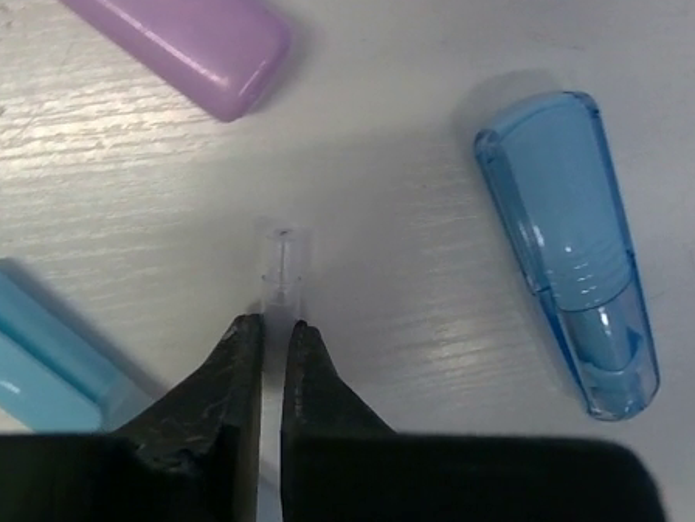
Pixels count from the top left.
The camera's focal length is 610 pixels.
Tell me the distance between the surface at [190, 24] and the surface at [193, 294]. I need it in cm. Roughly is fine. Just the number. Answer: 6
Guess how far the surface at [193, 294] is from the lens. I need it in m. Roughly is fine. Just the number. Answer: 0.14
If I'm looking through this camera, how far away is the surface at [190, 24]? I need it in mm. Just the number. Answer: 114
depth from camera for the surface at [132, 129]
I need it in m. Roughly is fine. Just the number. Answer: 0.13
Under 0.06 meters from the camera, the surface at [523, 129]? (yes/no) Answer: no
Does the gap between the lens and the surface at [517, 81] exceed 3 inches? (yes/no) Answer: yes
